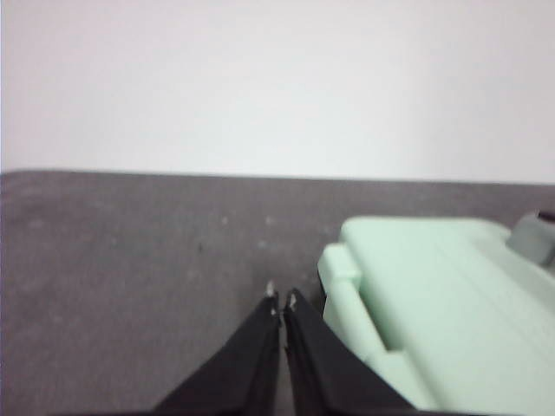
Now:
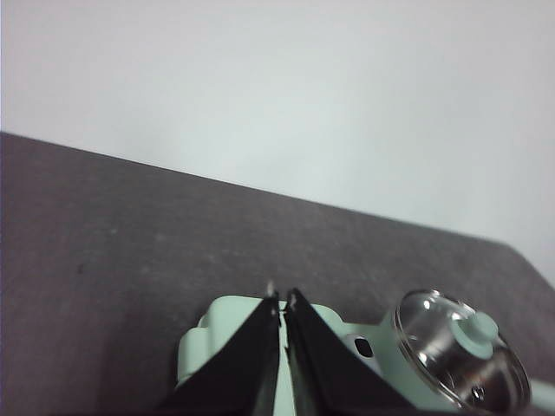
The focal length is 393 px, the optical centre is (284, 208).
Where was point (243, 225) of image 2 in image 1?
[350, 204]
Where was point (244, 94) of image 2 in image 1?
[319, 77]
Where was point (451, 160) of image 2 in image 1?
out of view
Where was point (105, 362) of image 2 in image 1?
[241, 315]
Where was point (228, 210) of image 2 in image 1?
[330, 196]
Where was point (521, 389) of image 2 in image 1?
out of view
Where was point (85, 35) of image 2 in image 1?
[167, 59]
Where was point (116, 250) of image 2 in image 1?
[230, 232]
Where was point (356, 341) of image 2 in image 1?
[539, 216]
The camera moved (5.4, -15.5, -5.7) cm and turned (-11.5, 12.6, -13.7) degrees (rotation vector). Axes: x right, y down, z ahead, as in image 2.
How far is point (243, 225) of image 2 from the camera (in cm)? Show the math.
Same point in image 1: (350, 204)
Lens distortion: small
Without the rotation = (350, 204) rotated by (11.5, -12.6, 13.7) degrees = (272, 131)
Disparity in y = 131 - 225 = -94 px
Pixels from centre = 131 - 208 = -77 px
Depth = (focal length · move down - pixels from centre · move ahead) / disparity = (393 · (-15.5) - (-77) · (-5.7)) / (-94) = (-6091.5 - 438.9) / (-94) = -6530.4 / (-94) = 69.5 cm
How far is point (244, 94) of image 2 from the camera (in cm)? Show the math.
Same point in image 1: (319, 77)
Lens distortion: small
Without the rotation = (319, 77) rotated by (11.5, -12.6, 13.7) degrees = (275, -14)
Disparity in y = -14 - 94 = -108 px
Pixels from centre = -14 - 208 = -222 px
Depth = (focal length · move down - pixels from centre · move ahead) / disparity = (393 · (-15.5) - (-222) · (-5.7)) / (-108) = (-6091.5 - 1265.4) / (-108) = -7356.9 / (-108) = 68.1 cm
